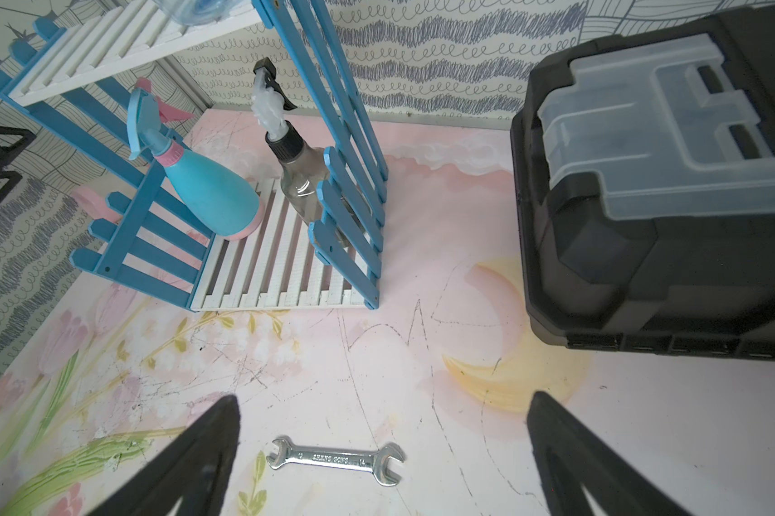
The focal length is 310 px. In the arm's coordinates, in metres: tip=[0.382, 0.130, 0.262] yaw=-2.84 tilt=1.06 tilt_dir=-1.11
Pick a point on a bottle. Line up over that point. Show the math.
Bottle: at (222, 200)
Spot straight below the gripper: (450, 437)
Offset right in the image ~ -0.270 m
Offset up in the image ~ 0.258 m
Image right, in the arm's axes = (cos(yaw), sin(yaw)) = (cos(-2.84), sin(-2.84)) = (-0.955, -0.297)
Image up, in the arm's axes = (-sin(yaw), cos(yaw)) = (0.297, -0.955)
Move = offset right * image right + offset up * image up = -0.270 * (-0.955, -0.297) + 0.258 * (0.297, -0.955) = (0.334, -0.166) m
New position = tip + move = (0.382, 0.130) + (0.334, -0.166) = (0.716, -0.036) m
Distance to move = sqrt(0.334**2 + (-0.166)**2) = 0.373 m
Lined up already (within 0.02 m)? 0.373 >= 0.02, so no
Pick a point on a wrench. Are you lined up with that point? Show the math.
Wrench: at (370, 462)
Spot straight below the gripper: (450, 437)
Offset right in the image ~ -0.081 m
Offset up in the image ~ -0.020 m
Image right, in the arm's axes = (cos(yaw), sin(yaw)) = (cos(-2.84), sin(-2.84)) = (-0.955, -0.297)
Image up, in the arm's axes = (-sin(yaw), cos(yaw)) = (0.297, -0.955)
Move = offset right * image right + offset up * image up = -0.081 * (-0.955, -0.297) + (-0.020) * (0.297, -0.955) = (0.071, 0.043) m
New position = tip + move = (0.382, 0.130) + (0.071, 0.043) = (0.453, 0.173) m
Distance to move = sqrt(0.071**2 + 0.043**2) = 0.083 m
Lined up (within 0.02 m)? 0.083 >= 0.02, so no
